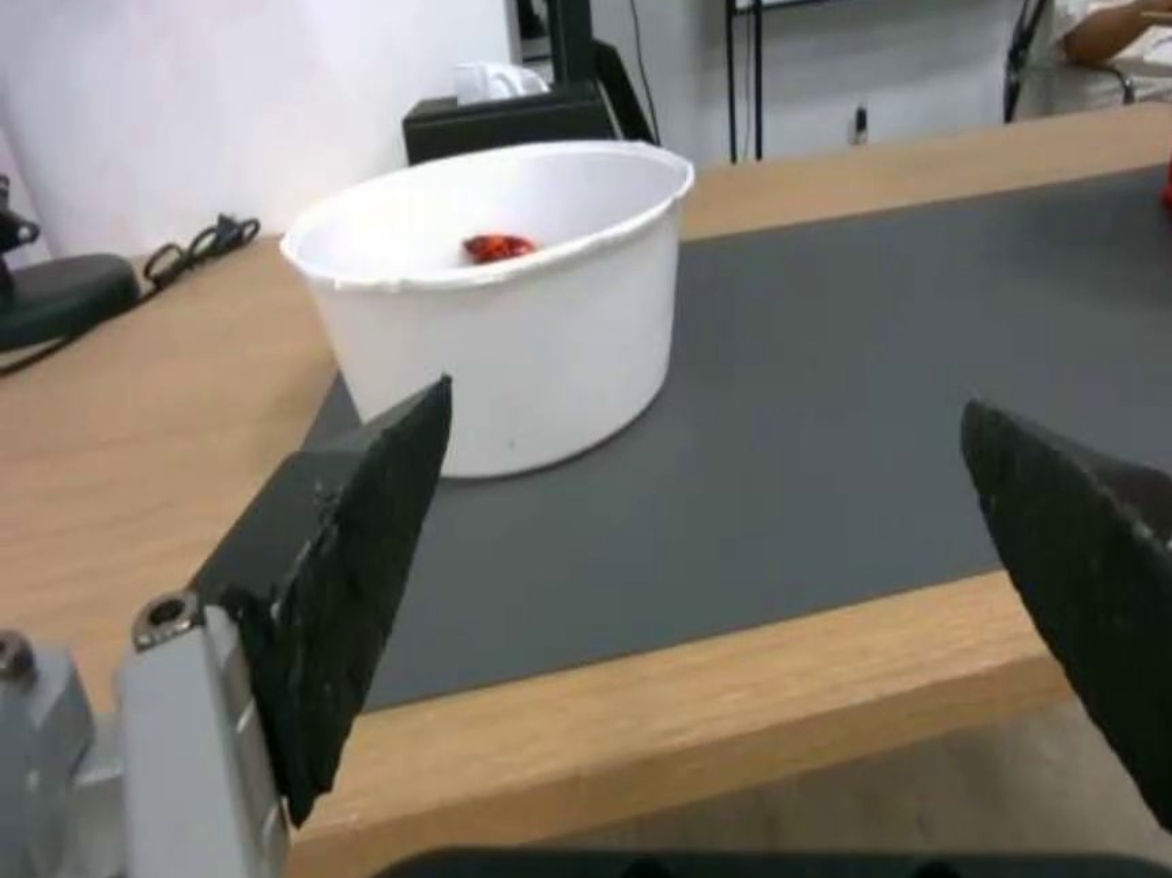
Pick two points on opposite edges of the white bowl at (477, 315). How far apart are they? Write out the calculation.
Real size ≈ 17.5 cm
Edge pixels: (332, 346), (675, 275)
Apparent size = √((675 - 332)² + (346 - 275)²) = 350 px
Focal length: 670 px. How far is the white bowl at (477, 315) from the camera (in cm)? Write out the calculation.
Distance from the camera = focal length · real size / apparent size = 670 · 17.5 / 350 = 33.5 cm
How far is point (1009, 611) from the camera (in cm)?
25.4
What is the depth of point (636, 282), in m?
0.331
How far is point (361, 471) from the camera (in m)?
0.095
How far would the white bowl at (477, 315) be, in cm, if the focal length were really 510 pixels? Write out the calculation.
Distance from the camera = focal length · real size / apparent size = 510 · 17.5 / 350 = 25.5 cm
